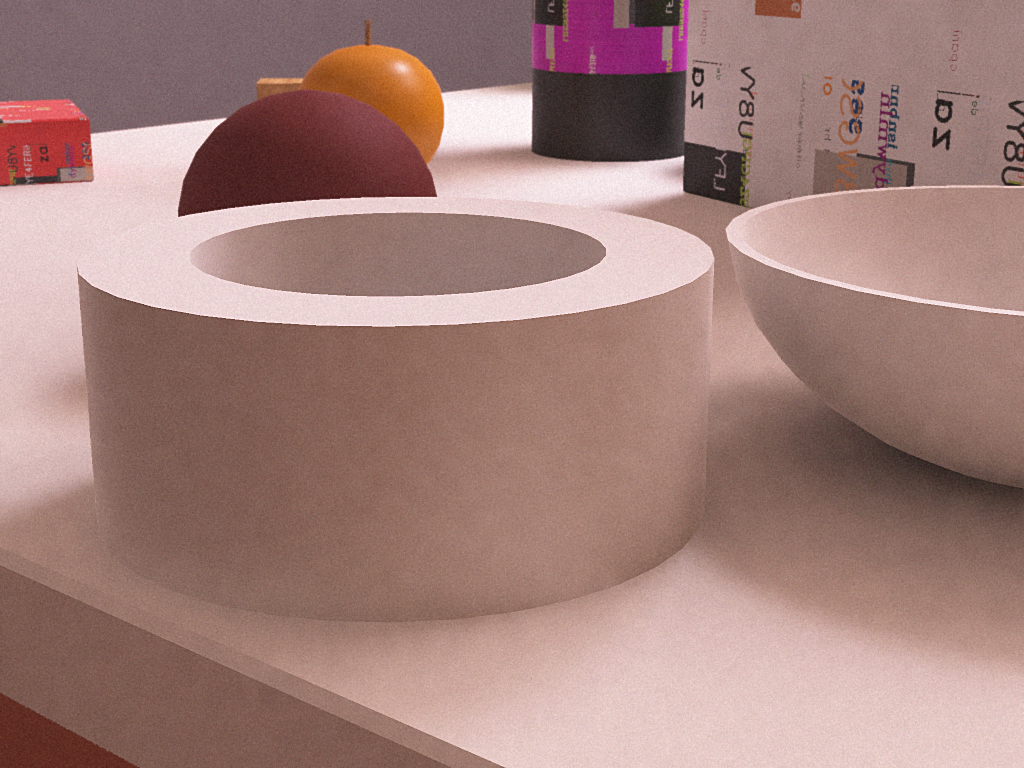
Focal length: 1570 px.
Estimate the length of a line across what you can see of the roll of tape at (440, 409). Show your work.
Actual size ~ 10.8 cm
Endpoints: (88, 409), (708, 409)
Apparent size = 708 - 88 = 620 px
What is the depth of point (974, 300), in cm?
37.9
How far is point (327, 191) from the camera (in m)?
0.36
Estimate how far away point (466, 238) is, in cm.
32.4
